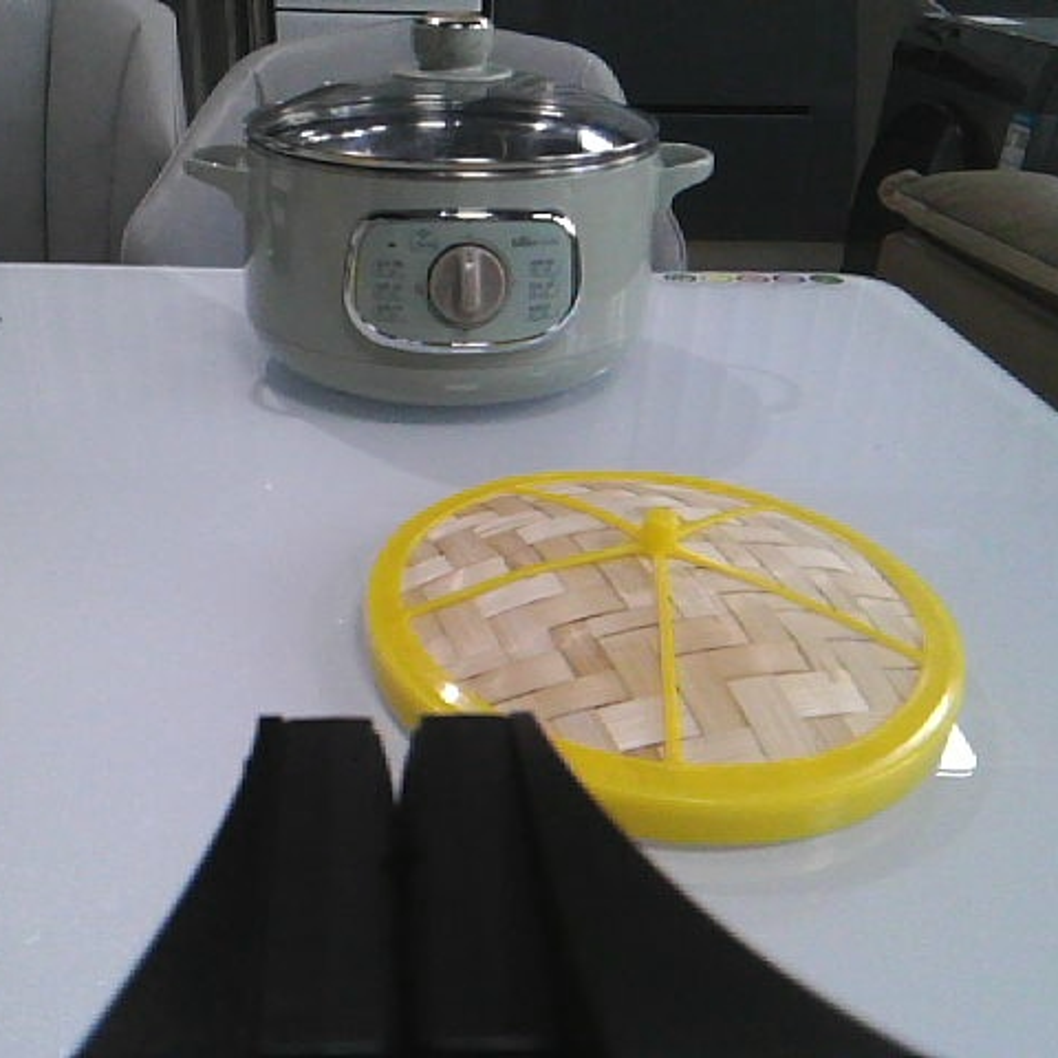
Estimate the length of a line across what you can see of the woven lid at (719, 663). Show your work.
Actual size ≈ 20.2 cm
Edges: (368, 622), (957, 691)
Size in pixels = √((957 - 368)² + (691 - 622)²) = 593 px
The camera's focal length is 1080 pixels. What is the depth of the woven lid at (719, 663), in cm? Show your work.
Depth = focal length · actual size / size in pixels = 1080 · 20.2 / 593 = 36.8 cm
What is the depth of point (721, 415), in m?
0.62
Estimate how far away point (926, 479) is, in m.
0.55
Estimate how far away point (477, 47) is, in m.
0.60
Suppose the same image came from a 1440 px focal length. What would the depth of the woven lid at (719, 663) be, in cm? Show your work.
Depth = focal length · actual size / size in pixels = 1440 · 20.2 / 593 = 49.1 cm
